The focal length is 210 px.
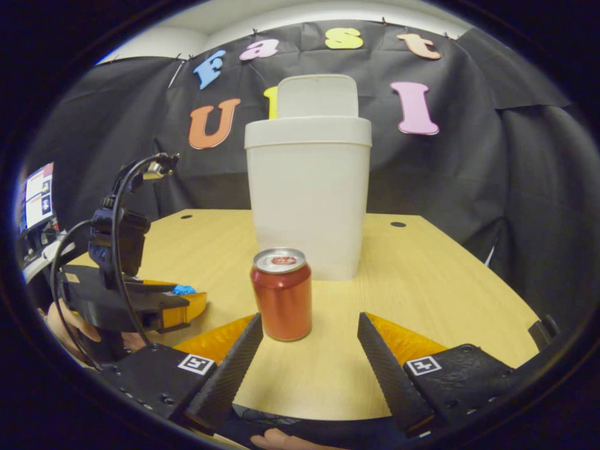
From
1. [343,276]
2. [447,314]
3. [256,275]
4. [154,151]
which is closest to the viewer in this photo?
[256,275]

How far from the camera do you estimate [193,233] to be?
23.43 inches

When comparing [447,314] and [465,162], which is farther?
[465,162]

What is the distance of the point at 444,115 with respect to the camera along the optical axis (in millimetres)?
519

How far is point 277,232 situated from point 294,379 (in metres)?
0.254

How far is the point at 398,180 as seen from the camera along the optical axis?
27.36 inches

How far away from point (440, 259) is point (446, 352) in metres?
0.411

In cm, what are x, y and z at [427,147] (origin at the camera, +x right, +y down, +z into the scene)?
(48.9, -35.2, 60.2)

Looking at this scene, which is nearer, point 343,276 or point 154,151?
point 343,276

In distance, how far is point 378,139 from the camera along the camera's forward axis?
26.09 inches

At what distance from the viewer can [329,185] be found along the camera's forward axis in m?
0.286

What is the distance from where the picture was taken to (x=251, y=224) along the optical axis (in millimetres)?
677

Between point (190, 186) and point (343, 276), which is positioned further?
point (190, 186)

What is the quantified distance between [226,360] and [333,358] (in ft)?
0.523

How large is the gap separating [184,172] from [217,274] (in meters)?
0.830

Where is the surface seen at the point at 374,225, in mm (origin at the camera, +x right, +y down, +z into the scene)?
(245, 0, 631)

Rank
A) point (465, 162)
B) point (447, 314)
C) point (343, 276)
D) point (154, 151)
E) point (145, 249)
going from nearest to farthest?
point (447, 314) → point (343, 276) → point (145, 249) → point (465, 162) → point (154, 151)

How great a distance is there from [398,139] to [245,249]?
694 millimetres

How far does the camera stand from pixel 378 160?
0.691m

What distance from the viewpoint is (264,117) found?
76.3cm

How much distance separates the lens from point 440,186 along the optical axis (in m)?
0.641

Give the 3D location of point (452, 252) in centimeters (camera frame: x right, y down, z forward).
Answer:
(39.6, 7.7, 40.2)

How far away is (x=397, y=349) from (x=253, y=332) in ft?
0.317
